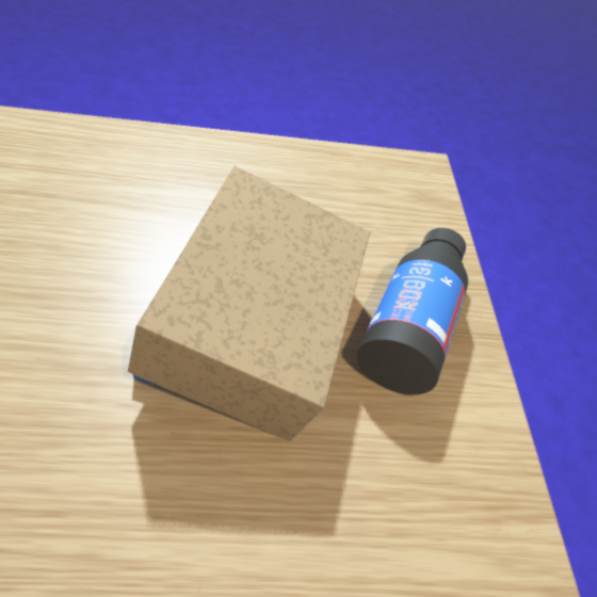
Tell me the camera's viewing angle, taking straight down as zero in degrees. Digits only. 40
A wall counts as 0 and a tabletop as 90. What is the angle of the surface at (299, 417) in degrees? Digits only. 0
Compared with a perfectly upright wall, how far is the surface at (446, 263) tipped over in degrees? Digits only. 81
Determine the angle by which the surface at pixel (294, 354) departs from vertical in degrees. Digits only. 76
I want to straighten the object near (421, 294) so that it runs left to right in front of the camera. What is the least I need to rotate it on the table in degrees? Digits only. 65
